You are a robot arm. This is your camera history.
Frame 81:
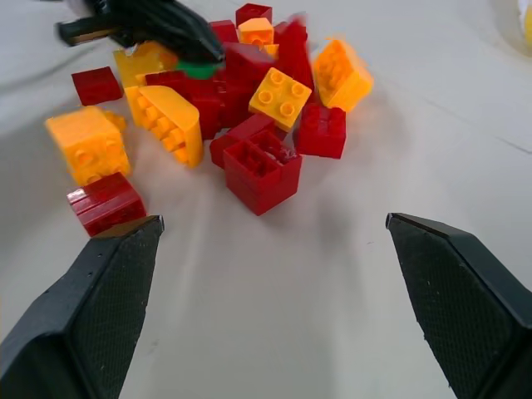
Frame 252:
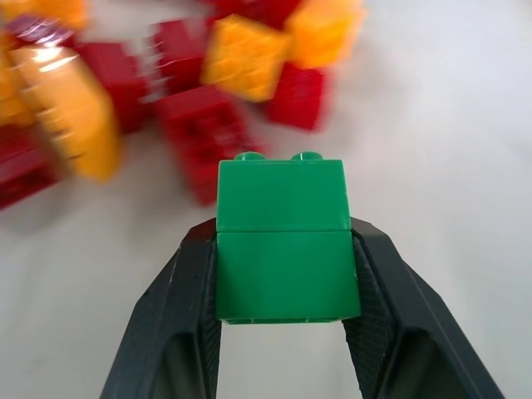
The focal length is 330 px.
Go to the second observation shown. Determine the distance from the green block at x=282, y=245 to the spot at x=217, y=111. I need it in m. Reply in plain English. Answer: Straight-line distance, the green block at x=282, y=245 to the spot at x=217, y=111: 0.088 meters.
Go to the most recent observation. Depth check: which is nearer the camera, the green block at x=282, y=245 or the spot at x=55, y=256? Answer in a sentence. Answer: Looking at the green block at x=282, y=245 and the spot at x=55, y=256, the camera sits closer to the green block at x=282, y=245.
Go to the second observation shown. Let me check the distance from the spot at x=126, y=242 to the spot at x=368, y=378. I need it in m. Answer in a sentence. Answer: The 3D distance between the spot at x=126, y=242 and the spot at x=368, y=378 comes to 0.111 meters.
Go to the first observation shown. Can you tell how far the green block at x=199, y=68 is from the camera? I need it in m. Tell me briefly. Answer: The depth of the green block at x=199, y=68 is 0.217 meters.
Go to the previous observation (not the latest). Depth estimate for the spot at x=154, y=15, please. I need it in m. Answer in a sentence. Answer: The spot at x=154, y=15 has a depth from the camera of 0.198 meters.
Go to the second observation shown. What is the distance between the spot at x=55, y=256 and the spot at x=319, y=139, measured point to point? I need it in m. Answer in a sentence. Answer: In the real scene, the spot at x=55, y=256 and the spot at x=319, y=139 are separated by 0.141 meters, point to point.
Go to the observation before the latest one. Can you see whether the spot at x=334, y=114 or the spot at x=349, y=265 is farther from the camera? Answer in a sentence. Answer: When the spot at x=334, y=114 and the spot at x=349, y=265 are compared by camera distance, the farther is the spot at x=334, y=114.
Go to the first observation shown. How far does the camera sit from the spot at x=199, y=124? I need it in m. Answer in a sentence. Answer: Seen from the camera, the spot at x=199, y=124 lies at a depth of 0.218 meters.
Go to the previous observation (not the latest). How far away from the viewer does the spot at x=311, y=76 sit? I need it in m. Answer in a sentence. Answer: From the lens, the spot at x=311, y=76 is about 0.243 meters away.
